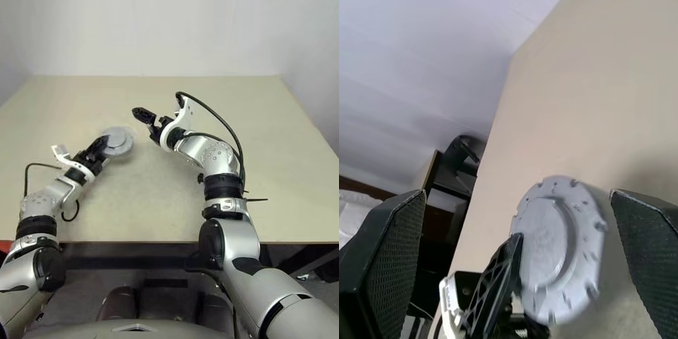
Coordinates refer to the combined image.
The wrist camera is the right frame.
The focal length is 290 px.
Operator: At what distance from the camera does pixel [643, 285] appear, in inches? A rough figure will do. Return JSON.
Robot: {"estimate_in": 3}
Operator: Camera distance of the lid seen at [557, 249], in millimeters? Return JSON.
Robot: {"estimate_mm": 158}
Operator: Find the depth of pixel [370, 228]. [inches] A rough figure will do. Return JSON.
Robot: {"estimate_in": 3}
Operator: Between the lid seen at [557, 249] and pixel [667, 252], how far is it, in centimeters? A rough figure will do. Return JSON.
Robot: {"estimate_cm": 9}
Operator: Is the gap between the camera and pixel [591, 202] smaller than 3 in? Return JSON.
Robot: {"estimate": false}
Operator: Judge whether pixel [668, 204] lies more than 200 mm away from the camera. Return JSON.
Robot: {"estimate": false}
